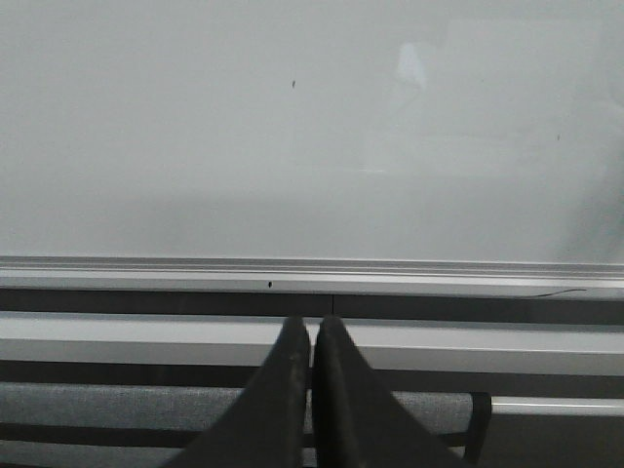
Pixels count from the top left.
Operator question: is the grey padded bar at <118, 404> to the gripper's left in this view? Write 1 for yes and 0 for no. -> 1
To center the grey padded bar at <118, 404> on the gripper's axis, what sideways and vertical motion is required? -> 10 centimeters to the left / 11 centimeters down
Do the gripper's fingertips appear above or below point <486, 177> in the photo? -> below
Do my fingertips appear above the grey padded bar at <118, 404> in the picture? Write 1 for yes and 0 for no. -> 1
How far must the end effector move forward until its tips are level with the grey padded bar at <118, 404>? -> ~11 centimeters
